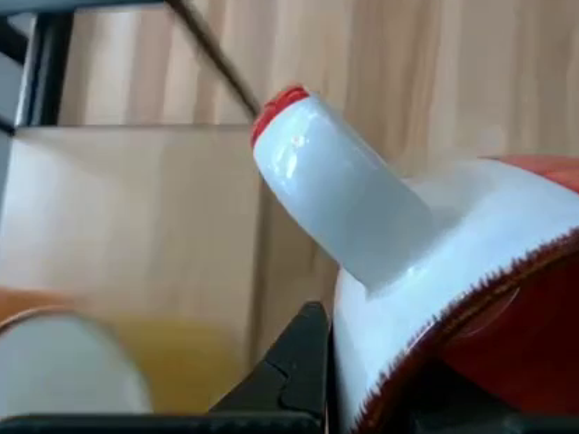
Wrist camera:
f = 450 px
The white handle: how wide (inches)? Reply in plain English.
Edge to edge, the white handle spans 0.6 inches.
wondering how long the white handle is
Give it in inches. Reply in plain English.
The longest visible dimension of the white handle is 1.3 inches.
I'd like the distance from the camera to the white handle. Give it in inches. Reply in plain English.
The white handle is at a depth of 2.6 inches.
